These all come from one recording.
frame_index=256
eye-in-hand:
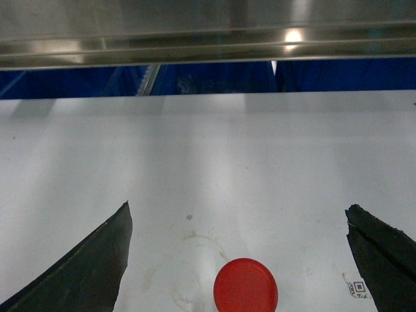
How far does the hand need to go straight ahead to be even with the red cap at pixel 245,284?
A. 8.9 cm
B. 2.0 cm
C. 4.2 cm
B
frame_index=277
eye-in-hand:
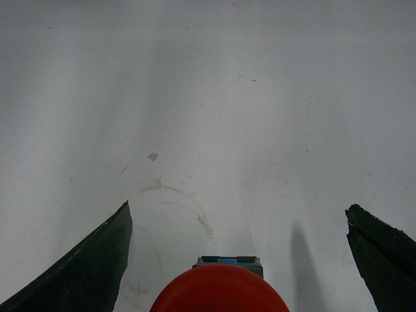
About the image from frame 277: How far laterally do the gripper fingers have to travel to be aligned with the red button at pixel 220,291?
0.7 cm to the left.
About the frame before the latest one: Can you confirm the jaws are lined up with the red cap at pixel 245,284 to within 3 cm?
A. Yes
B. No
B
